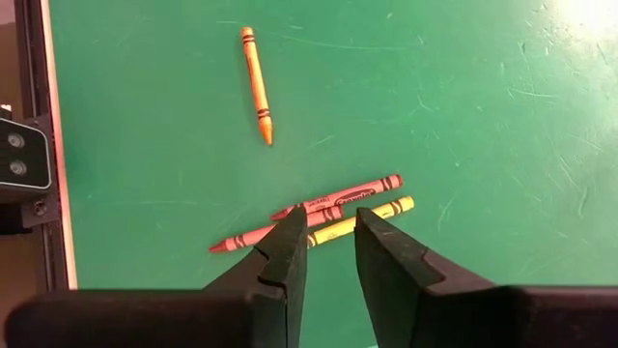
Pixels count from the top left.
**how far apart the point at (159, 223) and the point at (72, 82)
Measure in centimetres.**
13.1

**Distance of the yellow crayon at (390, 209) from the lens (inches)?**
8.2

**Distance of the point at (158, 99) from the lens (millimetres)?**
232

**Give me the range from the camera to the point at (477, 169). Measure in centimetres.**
21.9

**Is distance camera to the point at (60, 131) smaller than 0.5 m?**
yes

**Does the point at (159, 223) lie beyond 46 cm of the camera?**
no

